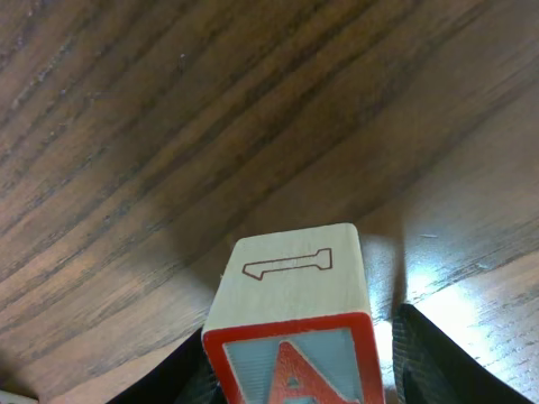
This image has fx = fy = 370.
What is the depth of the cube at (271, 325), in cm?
6.6
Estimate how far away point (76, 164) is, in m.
0.082
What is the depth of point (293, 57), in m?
0.072
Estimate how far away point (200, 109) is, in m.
0.076
